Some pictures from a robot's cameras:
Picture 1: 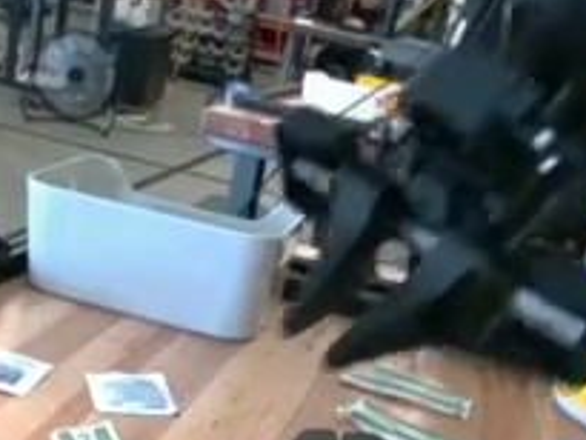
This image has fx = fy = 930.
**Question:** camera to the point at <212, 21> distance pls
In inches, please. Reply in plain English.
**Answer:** It's roughly 185.5 inches from the lens.

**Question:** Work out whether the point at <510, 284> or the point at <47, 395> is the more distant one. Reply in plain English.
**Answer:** It's the point at <47, 395>.

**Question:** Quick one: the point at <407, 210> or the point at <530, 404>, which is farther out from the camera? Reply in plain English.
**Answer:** the point at <530, 404>

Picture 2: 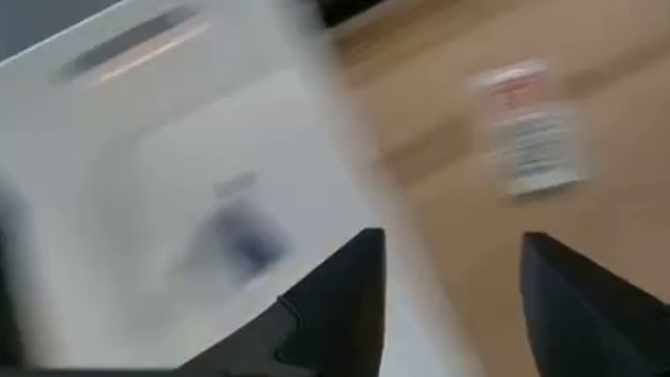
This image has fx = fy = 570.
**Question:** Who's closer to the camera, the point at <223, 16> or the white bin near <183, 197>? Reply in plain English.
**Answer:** The nearer one is the point at <223, 16>.

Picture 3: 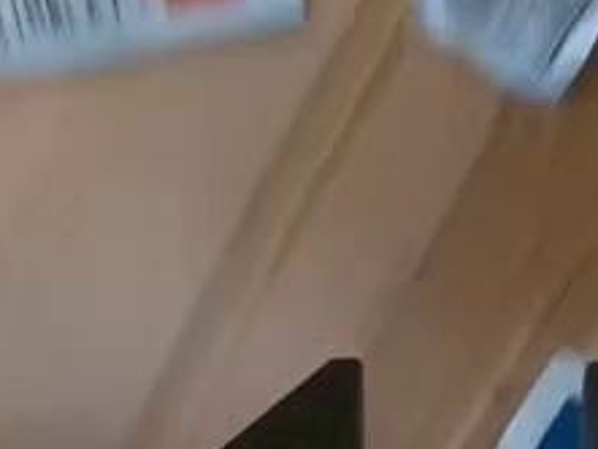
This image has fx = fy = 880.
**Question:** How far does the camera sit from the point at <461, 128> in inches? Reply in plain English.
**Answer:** I'd say 6.4 inches.

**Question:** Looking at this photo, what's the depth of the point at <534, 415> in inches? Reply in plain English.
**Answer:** About 6.6 inches.

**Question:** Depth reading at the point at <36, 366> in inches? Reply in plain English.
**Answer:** Roughly 7.2 inches from the viewpoint.

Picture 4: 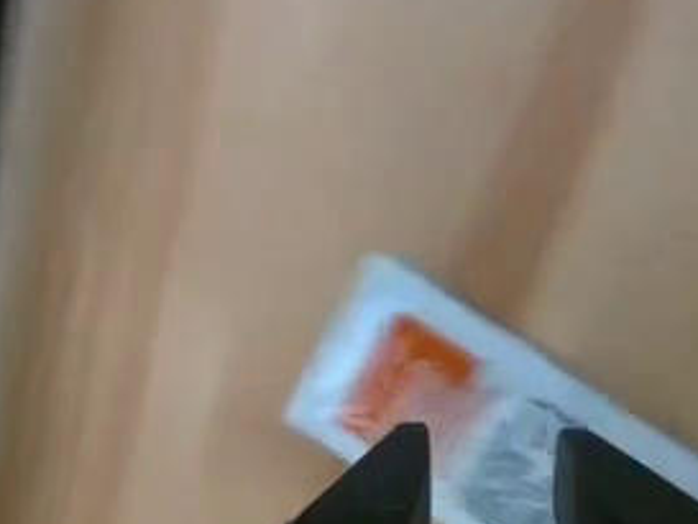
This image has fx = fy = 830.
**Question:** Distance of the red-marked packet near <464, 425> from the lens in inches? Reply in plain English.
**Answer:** It's 4.6 inches away.

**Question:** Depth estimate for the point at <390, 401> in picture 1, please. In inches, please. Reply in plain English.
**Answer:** It's about 24.1 inches away.

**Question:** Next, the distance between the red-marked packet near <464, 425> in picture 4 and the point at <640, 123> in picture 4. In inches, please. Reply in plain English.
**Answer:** My estimate is 1.9 inches.

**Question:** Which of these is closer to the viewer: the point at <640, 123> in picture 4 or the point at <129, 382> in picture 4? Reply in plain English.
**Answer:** Looks like the point at <640, 123> in picture 4.

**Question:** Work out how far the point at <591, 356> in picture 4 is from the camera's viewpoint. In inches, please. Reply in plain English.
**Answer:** 4.3 inches from the camera.

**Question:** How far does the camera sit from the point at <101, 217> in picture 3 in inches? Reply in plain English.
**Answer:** The camera is 6.9 inches from the point at <101, 217> in picture 3.

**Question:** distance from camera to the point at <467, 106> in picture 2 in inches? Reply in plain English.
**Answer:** Maybe 10.3 inches.

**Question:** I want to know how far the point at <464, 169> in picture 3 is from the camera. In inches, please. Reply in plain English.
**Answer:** 6.4 inches from the camera.

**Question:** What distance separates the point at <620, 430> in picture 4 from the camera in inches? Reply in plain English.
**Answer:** Its depth is about 4.3 inches.

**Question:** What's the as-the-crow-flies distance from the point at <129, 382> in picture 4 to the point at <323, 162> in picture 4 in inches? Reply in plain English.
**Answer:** They're about 2.0 inches apart.

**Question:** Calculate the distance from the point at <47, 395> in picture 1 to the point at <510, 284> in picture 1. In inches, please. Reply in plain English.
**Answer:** 10.9 inches or so.

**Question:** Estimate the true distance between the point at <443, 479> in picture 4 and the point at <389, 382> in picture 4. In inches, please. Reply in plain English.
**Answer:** The distance is about 0.6 inches.

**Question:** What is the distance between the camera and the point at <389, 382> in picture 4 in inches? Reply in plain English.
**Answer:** Looks like 4.8 inches.

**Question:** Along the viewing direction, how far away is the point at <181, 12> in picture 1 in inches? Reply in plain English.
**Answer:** It's about 187.2 inches away.

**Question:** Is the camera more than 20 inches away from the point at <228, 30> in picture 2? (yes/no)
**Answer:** No

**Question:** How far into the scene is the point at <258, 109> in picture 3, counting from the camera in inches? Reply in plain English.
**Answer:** 6.6 inches.

